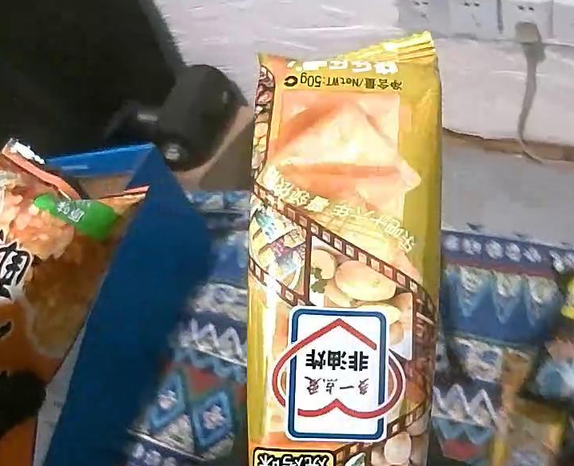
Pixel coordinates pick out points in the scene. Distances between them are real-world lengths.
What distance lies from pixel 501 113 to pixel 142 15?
735 mm

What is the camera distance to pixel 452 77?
2.739ft

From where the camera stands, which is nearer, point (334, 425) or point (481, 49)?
point (334, 425)

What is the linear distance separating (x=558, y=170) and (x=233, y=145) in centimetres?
64.5

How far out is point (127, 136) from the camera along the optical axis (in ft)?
3.141

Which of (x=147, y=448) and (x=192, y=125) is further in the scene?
(x=192, y=125)

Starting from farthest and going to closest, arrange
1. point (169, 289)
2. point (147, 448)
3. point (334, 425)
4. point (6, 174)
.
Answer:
1. point (169, 289)
2. point (147, 448)
3. point (6, 174)
4. point (334, 425)

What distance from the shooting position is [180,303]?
386mm

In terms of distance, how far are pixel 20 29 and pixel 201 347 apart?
68.3 centimetres

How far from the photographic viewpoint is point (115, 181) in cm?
39.8

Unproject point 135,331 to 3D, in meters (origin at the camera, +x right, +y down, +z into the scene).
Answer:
(-0.111, 0.068, 0.341)

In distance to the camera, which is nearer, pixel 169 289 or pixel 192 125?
pixel 169 289

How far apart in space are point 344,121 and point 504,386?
229mm

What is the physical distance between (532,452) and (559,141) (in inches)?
30.41

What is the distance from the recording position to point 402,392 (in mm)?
82

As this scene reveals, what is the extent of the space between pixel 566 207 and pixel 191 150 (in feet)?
2.306

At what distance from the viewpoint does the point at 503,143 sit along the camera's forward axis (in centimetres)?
88.9

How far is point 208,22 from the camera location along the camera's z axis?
950 mm

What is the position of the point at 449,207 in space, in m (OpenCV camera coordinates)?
(0.293, -0.051, 0.862)

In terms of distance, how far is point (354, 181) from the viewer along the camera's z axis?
9.3 centimetres

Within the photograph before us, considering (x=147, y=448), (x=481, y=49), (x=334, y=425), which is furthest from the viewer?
(x=481, y=49)

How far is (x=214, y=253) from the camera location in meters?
0.408

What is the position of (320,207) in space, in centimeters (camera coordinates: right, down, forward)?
(0.6, -0.5, 9.2)
